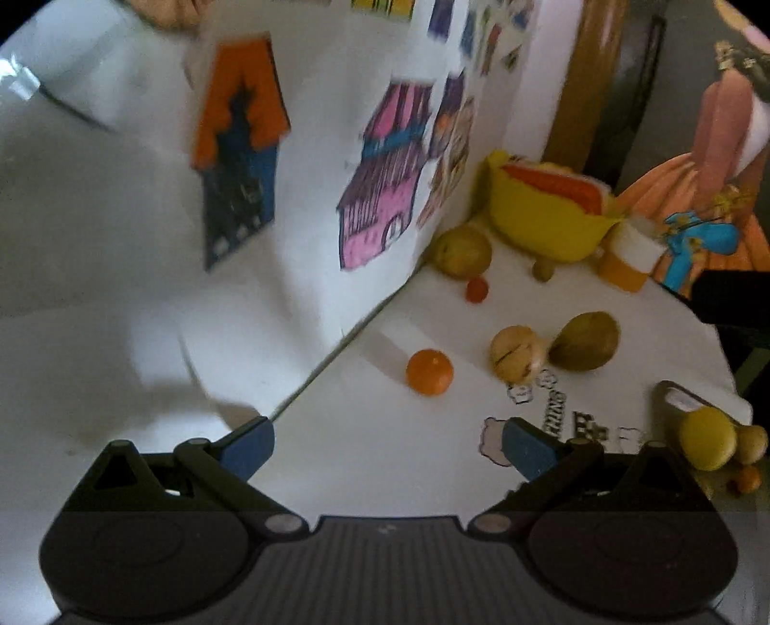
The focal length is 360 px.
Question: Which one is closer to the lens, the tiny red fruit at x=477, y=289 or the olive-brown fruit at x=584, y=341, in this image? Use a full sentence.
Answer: Between the tiny red fruit at x=477, y=289 and the olive-brown fruit at x=584, y=341, the one that comes first in depth is the olive-brown fruit.

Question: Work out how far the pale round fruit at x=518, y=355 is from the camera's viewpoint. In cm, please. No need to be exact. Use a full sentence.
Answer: Looking through the camera, the pale round fruit at x=518, y=355 is about 25 cm away.

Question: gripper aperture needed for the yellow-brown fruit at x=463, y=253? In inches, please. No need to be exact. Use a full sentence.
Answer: To fit around the yellow-brown fruit at x=463, y=253, the fingers should spread 2 in.

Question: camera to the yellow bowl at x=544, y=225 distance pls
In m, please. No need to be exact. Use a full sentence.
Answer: Relative to the camera, the yellow bowl at x=544, y=225 sits at a depth of 0.39 m.

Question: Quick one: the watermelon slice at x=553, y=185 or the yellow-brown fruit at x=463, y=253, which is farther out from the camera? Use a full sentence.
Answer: Of the yellow-brown fruit at x=463, y=253 and the watermelon slice at x=553, y=185, the one farther from the camera is the watermelon slice.

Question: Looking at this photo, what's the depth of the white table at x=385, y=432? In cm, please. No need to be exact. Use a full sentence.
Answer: The distance from the camera to the white table at x=385, y=432 is 22 cm.

